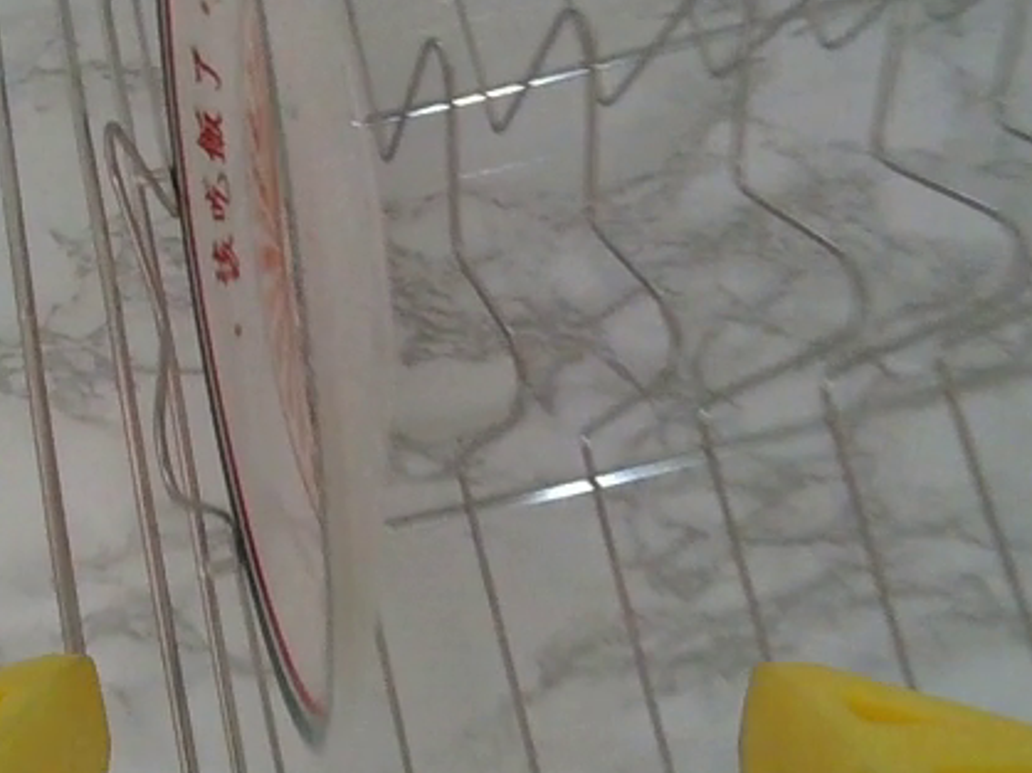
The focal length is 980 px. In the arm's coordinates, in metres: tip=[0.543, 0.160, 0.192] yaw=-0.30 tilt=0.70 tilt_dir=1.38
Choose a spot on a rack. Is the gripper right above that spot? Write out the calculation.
Rack: pixel (912, 154)
Spot straight below the gripper: (482, 639)
Gap right in the image ≈ 0.126 m
Gap up in the image ≈ 0.135 m
Image right, in the arm's axes = (cos(yaw), sin(yaw)) = (cos(-0.30), sin(-0.30)) = (0.955, -0.296)
Image up, in the arm's axes = (-sin(yaw), cos(yaw)) = (0.296, 0.955)
Move = gap right * image right + gap up * image up = 0.126 * (0.955, -0.296) + 0.135 * (0.296, 0.955) = (0.160, 0.092) m
Goal = tip + move = (0.543, 0.160) + (0.160, 0.092) = (0.703, 0.252) m
Distance to move = sqrt(0.160^2 + 0.092^2) = 0.185 m
Lined up (within 0.02 m)? 0.185 >= 0.02, so no
